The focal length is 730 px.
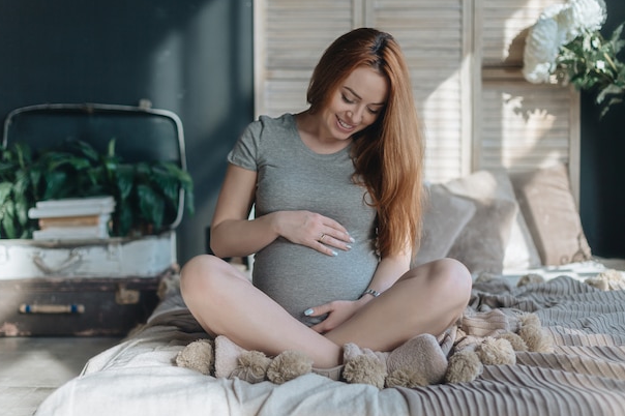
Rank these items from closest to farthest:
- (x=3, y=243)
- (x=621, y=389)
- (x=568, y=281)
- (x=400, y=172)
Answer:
(x=621, y=389) < (x=400, y=172) < (x=568, y=281) < (x=3, y=243)

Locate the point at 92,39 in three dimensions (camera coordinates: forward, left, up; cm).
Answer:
(375, 113, 86)

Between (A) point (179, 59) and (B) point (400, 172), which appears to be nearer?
(B) point (400, 172)

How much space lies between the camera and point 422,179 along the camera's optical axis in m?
2.02

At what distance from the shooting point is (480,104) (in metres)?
3.74

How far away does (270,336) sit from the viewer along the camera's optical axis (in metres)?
1.66

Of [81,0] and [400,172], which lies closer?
[400,172]

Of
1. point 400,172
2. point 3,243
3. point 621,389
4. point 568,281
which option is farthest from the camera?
point 3,243

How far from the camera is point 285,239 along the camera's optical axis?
191 centimetres

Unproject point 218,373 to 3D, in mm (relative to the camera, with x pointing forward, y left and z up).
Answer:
(1640, 209, -369)

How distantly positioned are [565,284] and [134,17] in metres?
2.49

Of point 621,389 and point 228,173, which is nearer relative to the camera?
point 621,389

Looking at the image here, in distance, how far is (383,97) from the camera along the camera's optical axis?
1.89 m

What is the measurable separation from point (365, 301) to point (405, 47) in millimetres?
2184

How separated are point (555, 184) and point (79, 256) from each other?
7.51 ft

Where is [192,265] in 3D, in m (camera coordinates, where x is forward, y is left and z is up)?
(1.68, 0.27, -0.13)

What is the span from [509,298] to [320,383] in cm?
100

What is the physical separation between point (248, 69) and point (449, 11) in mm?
1065

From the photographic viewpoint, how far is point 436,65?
374 cm

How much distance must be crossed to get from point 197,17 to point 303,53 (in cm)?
58

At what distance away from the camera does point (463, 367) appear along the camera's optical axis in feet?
5.23

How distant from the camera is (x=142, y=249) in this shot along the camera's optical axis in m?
3.31

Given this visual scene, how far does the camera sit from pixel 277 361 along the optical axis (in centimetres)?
159
